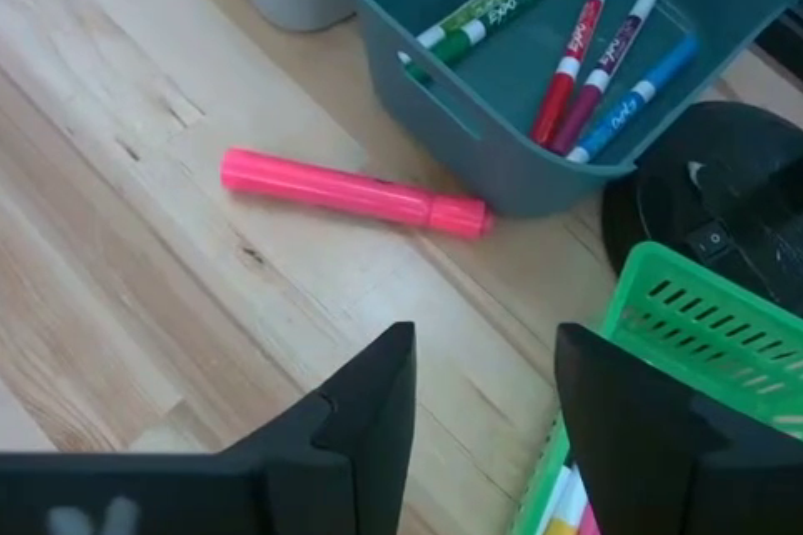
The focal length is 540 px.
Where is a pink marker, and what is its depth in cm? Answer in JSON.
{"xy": [354, 192], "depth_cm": 23.6}
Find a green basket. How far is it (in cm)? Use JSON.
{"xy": [733, 360], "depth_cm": 23.3}
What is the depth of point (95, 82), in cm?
25.3
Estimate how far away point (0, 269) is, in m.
0.219
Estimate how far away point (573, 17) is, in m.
0.303
